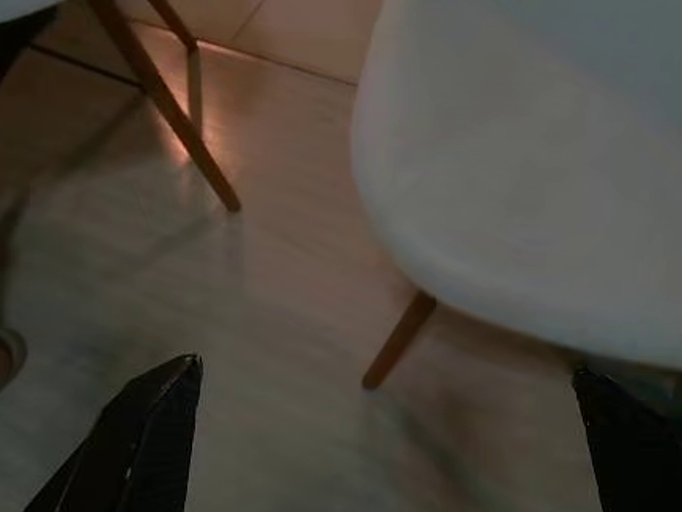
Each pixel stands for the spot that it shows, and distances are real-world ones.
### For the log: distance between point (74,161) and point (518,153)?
77.9cm

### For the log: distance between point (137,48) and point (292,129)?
31.7cm

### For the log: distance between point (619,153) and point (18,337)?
77.4cm

